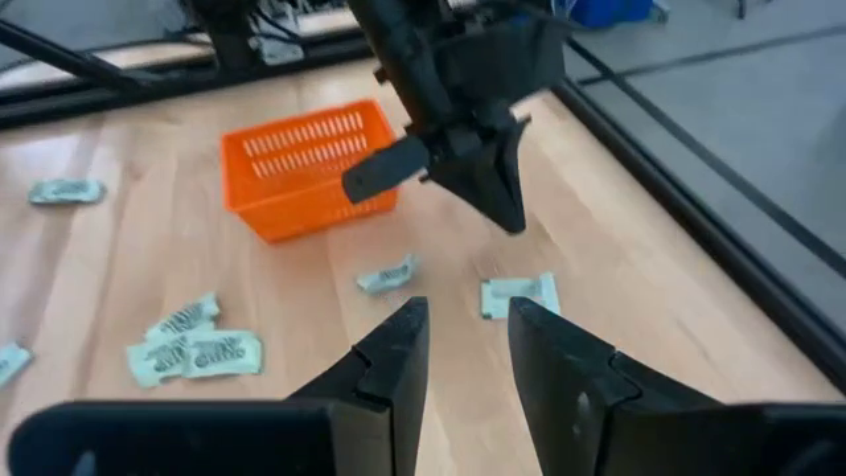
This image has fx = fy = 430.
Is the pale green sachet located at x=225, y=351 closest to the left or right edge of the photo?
left
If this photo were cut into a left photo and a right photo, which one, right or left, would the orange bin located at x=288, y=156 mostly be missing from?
right
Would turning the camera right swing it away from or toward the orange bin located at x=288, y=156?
away from
